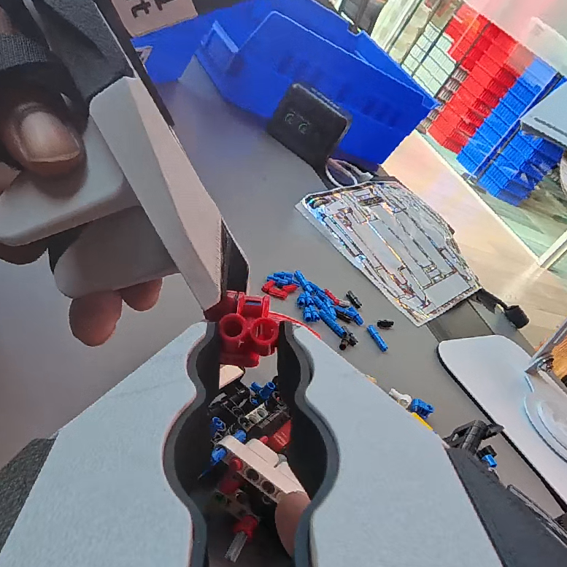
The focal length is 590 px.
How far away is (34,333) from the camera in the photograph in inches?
10.65

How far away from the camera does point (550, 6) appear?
15.661ft

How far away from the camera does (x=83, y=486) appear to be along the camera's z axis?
81mm

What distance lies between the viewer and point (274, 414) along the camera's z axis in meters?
0.261

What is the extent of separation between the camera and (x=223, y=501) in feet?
0.763

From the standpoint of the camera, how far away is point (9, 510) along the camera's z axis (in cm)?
7.6
